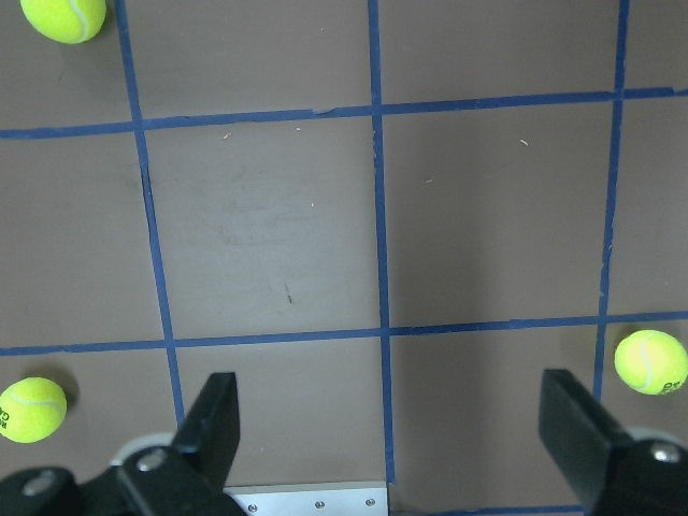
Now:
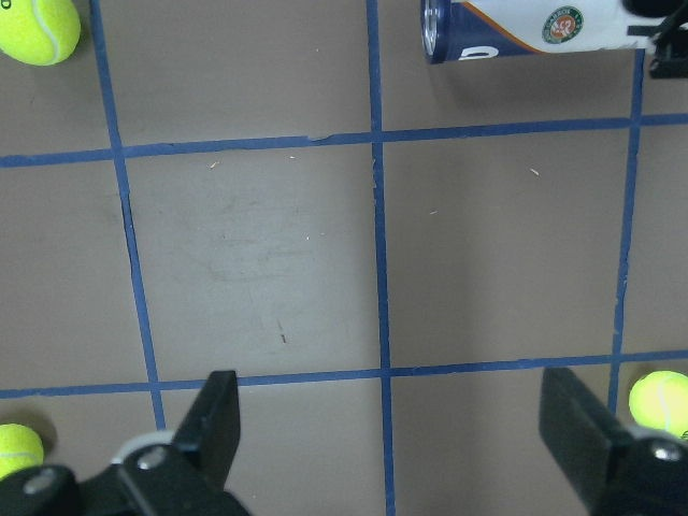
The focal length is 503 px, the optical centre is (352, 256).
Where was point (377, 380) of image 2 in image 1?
[377, 338]
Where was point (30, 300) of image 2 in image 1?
[57, 262]
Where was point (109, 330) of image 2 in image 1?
[129, 291]
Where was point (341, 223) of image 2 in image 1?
[343, 190]
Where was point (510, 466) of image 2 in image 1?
[502, 422]
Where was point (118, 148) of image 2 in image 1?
[139, 121]
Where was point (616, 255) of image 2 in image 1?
[601, 221]
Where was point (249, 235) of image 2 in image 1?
[259, 202]
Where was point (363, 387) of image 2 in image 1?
[364, 345]
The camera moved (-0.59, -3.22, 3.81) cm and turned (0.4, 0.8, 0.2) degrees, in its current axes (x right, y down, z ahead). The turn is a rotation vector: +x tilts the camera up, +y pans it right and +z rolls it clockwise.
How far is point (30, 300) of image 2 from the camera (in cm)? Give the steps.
Match in image 1: (57, 262)
Lens distortion: small
Corrected for the turn = (57, 262) rotated by (-0.4, -0.8, -0.2) degrees = (47, 267)
Parallax in y = 267 - 300 = -33 px
Pixels from centre = 267 - 256 = 11 px
Depth = (focal length * move down - pixels from centre * move ahead) / parallax = (503 * (-3.22) - 11 * 3.81) / (-33) = (-1619.66 - 41.91) / (-33) = -1661.57 / (-33) = 50.4 cm
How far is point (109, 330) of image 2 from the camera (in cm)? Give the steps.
Match in image 1: (129, 291)
Lens distortion: small
Corrected for the turn = (129, 291) rotated by (-0.4, -0.8, -0.2) degrees = (121, 296)
Parallax in y = 296 - 330 = -34 px
Pixels from centre = 296 - 256 = 40 px
Depth = (focal length * move down - pixels from centre * move ahead) / parallax = (503 * (-3.22) - 40 * 3.81) / (-34) = (-1619.66 - 152.4) / (-34) = -1772.06 / (-34) = 52.1 cm
